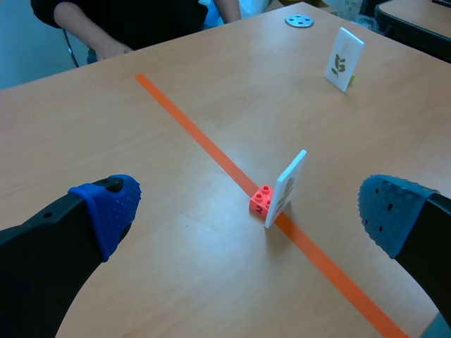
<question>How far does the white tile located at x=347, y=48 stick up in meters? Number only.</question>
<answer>0.085</answer>
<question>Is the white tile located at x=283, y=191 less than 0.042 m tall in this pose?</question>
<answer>nope</answer>
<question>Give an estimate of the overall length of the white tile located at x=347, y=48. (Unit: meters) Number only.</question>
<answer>0.093</answer>
